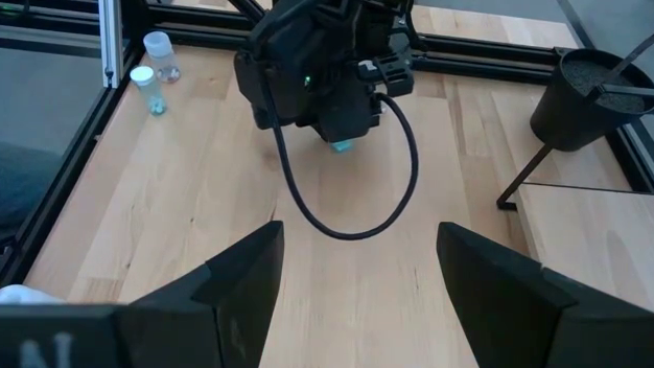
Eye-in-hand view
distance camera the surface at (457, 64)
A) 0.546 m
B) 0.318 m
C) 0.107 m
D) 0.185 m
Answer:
A
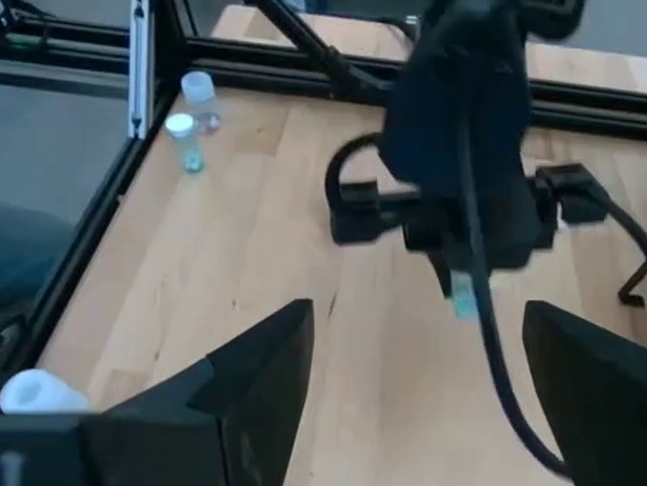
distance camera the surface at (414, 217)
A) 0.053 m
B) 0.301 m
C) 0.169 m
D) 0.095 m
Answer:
B
